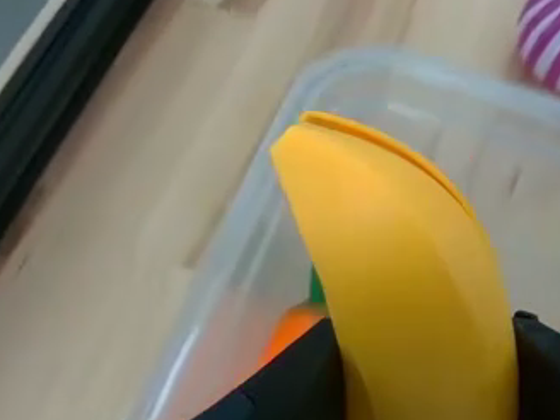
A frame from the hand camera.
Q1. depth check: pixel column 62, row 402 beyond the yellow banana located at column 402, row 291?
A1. yes

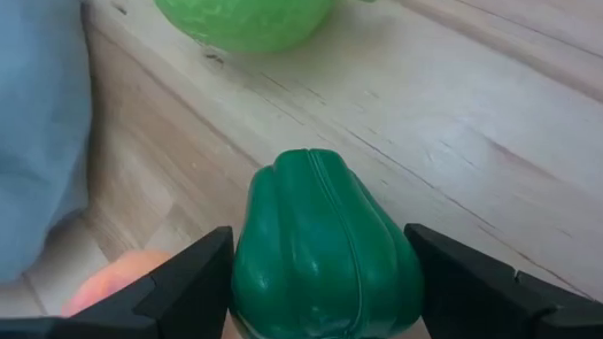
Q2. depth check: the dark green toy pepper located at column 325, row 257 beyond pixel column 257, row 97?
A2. no

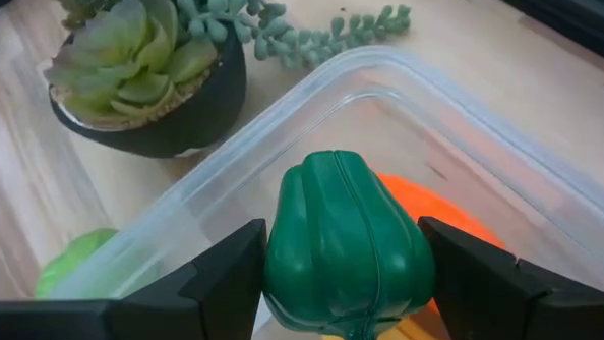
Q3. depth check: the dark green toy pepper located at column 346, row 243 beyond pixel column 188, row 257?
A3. no

